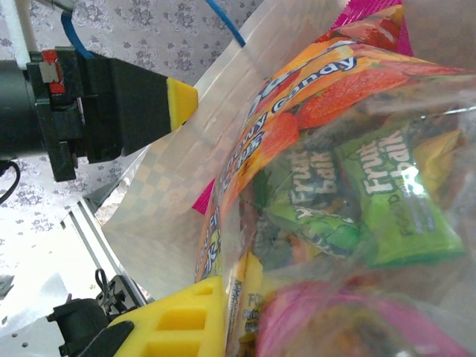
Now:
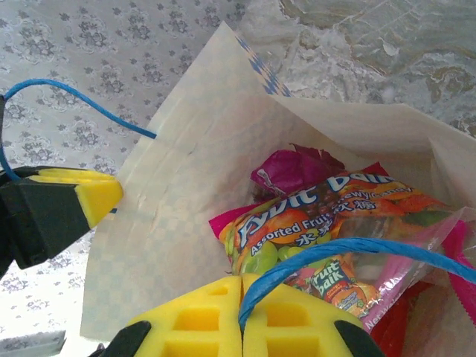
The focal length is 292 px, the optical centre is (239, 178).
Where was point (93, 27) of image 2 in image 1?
out of view
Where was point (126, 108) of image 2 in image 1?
[148, 46]
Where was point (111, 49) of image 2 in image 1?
out of view
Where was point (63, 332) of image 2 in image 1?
[11, 277]
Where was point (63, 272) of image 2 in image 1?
[30, 210]
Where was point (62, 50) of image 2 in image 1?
out of view
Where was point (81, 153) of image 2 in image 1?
hidden
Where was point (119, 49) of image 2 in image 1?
out of view
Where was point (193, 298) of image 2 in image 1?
on the gripper
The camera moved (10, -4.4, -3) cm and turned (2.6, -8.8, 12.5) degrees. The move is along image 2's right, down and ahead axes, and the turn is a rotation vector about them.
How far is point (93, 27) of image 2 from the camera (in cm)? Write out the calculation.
Match in image 1: out of view, so can't triangulate
Depth ≈ 50.0 cm
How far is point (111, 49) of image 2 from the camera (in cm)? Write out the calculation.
Match in image 1: out of view, so can't triangulate
Depth ≈ 53.3 cm
